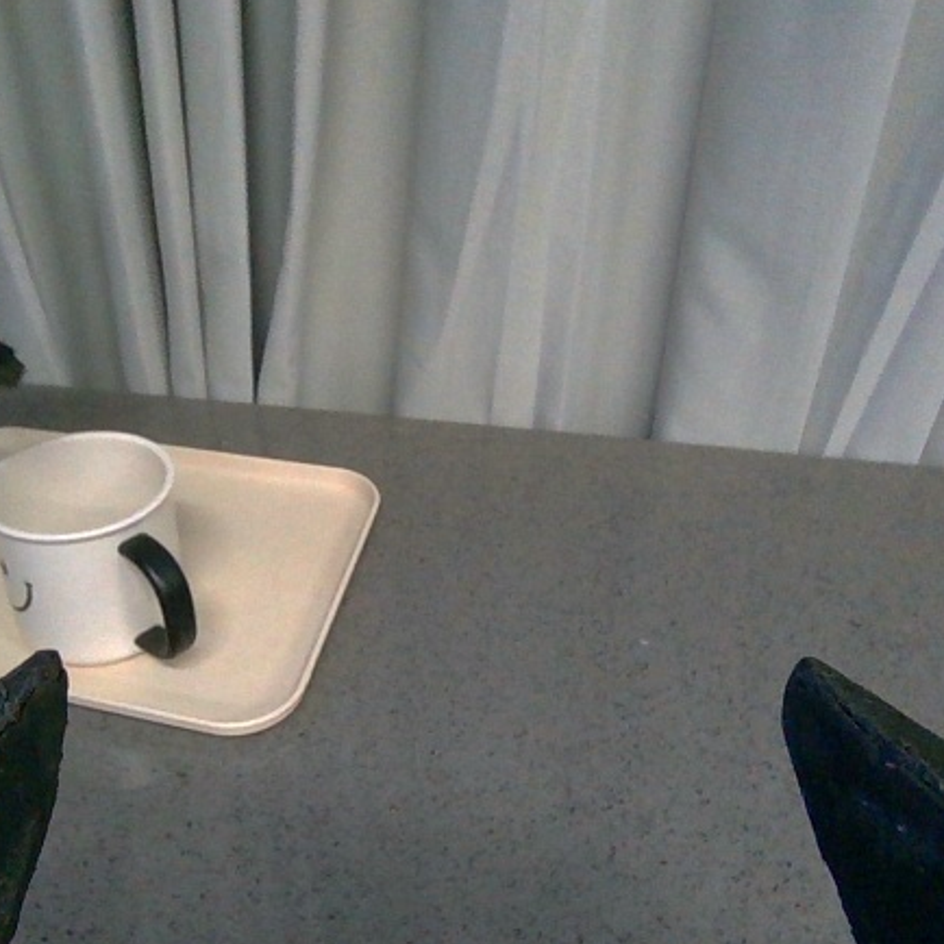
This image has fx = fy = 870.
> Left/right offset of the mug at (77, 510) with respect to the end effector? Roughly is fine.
Left 16 cm.
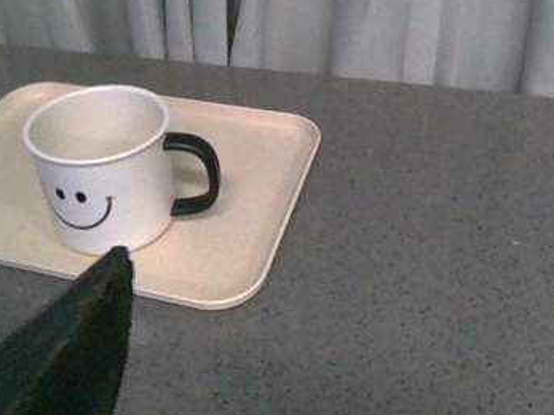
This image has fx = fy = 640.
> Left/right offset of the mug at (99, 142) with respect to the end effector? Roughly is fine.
Left 16 cm.
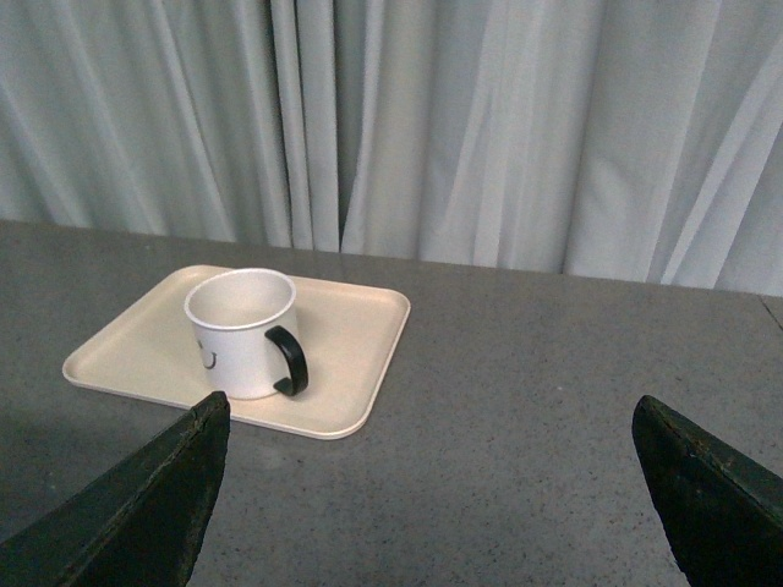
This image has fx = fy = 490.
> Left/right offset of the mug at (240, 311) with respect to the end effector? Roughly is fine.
Left 16 cm.
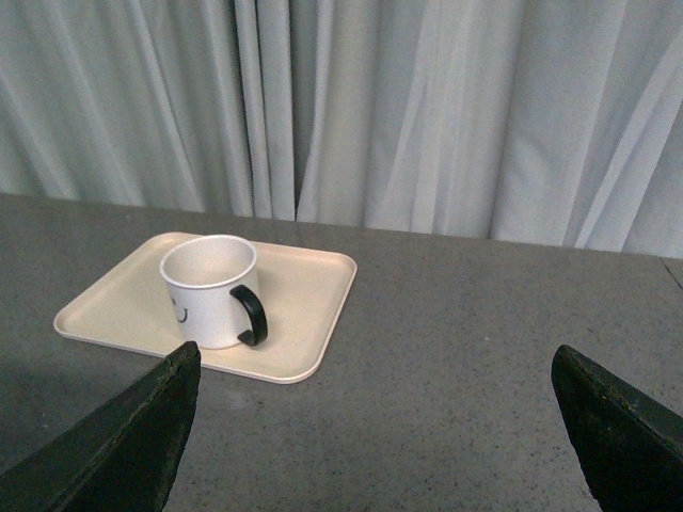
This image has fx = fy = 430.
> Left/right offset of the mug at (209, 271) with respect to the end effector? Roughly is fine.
Left 16 cm.
